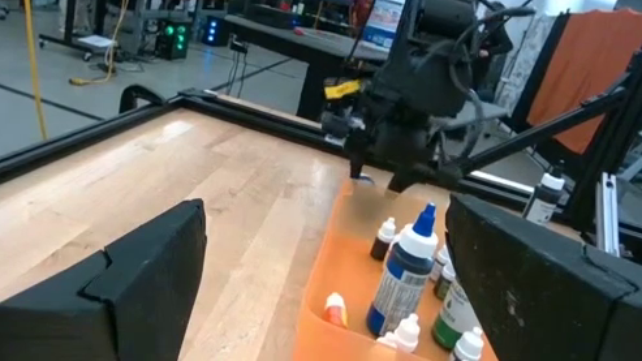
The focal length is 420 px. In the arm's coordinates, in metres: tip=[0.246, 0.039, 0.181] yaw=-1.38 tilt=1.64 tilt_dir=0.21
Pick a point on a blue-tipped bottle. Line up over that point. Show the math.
Blue-tipped bottle: pixel (408, 267)
Where the gripper would land: below the picture
Error right in the picture ≈ 0.117 m
Error up in the picture ≈ 0.184 m
Picture right, in the arm's axes = (cos(yaw), sin(yaw)) = (cos(-1.38), sin(-1.38)) = (0.190, -0.982)
Picture up, in the arm's axes = (-sin(yaw), cos(yaw)) = (0.982, 0.190)
Move = error right × picture right + error up × picture up = 0.117 × (0.190, -0.982) + 0.184 × (0.982, 0.190) = (0.203, -0.080) m
Goal = tip + move = (0.246, 0.039) + (0.203, -0.080) = (0.449, -0.041) m
Distance to move = √(0.203² + (-0.080)²) = 0.218 m
Lined up already (within 0.02 m)? 0.218 ≥ 0.02, so no
